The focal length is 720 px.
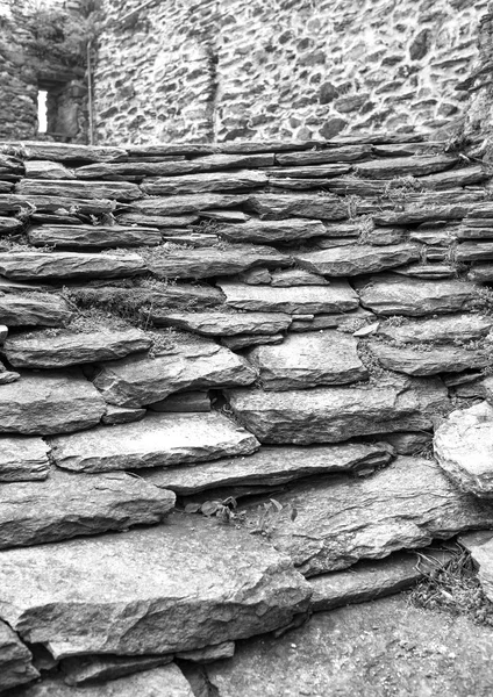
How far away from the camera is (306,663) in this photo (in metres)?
2.98

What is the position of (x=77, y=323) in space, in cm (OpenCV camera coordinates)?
(-95, -14, 403)

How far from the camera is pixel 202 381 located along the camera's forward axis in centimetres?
385

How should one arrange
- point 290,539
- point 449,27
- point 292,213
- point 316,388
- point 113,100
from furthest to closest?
point 113,100, point 449,27, point 292,213, point 316,388, point 290,539

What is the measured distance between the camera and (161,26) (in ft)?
35.5

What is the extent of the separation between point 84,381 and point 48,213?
1.67m

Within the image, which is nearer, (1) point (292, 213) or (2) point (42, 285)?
(2) point (42, 285)

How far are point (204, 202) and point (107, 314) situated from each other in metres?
1.51

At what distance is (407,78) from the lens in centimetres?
717

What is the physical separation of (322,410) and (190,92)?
758 centimetres

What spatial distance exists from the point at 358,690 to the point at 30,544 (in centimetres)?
146

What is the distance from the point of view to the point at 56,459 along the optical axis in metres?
3.26

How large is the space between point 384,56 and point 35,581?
650 centimetres

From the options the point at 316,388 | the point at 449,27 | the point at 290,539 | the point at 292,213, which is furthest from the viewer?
the point at 449,27

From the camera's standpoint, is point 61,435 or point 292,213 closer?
point 61,435

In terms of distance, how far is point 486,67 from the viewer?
604 centimetres

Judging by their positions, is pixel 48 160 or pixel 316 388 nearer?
pixel 316 388

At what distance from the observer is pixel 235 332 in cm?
421

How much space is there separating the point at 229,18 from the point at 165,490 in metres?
8.07

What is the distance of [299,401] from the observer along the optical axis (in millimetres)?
3865

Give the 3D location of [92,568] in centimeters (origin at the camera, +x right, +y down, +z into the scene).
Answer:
(-61, 88, 286)

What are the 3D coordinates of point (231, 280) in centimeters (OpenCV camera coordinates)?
(-10, -45, 472)

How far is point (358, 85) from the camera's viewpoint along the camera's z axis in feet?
25.3
